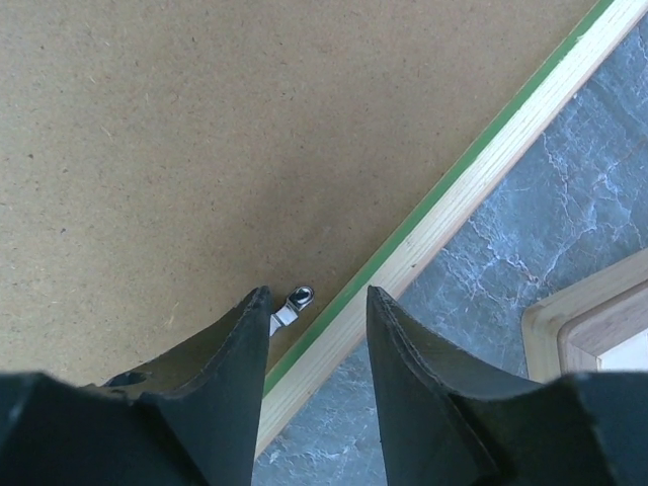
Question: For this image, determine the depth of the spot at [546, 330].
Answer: 20.1 cm

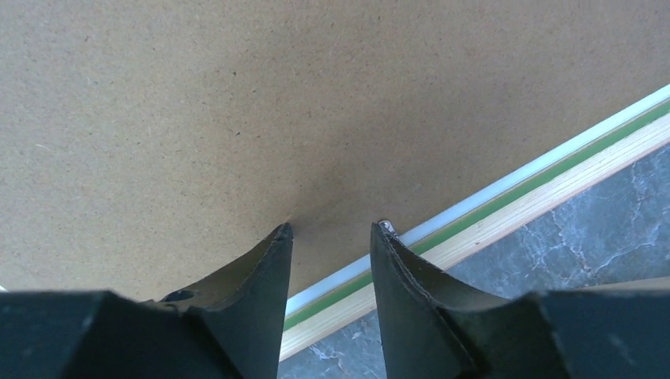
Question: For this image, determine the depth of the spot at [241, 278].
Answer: 8.5 cm

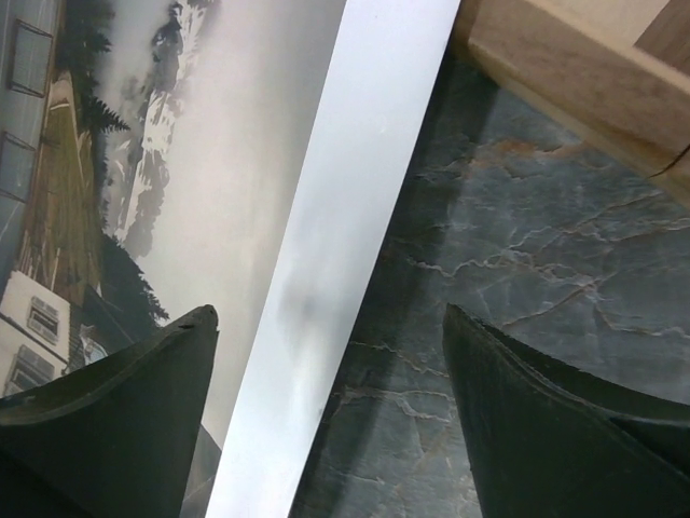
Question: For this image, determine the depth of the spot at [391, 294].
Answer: 18.5 cm

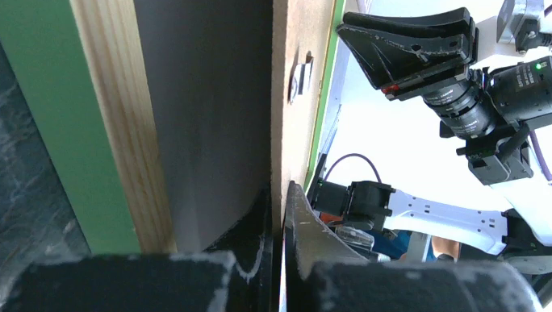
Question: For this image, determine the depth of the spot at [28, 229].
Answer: 8.5 cm

